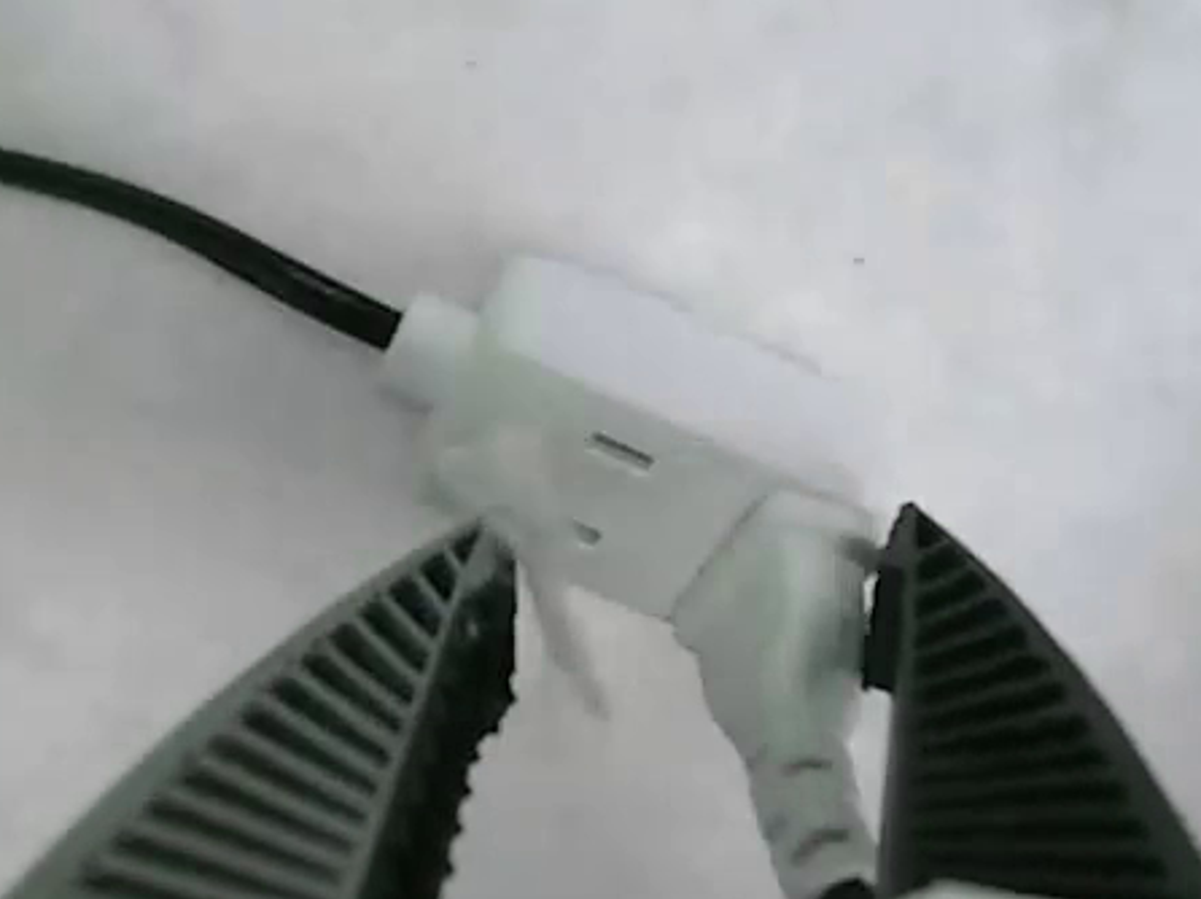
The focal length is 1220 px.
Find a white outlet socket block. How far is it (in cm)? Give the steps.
Pixel: (671, 421)
Opposite edges: (397, 334), (754, 504)
Span in pixels = sqrt((754 - 397)**2 + (504 - 334)**2) = 395 px
Physical span ~ 4.5 cm
Distance from the camera = focal length * physical span / span in pixels = 1220 * 4.5 / 395 = 13.9 cm
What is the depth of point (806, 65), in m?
0.117
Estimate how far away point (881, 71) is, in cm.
11.7
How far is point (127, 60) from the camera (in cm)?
11.9
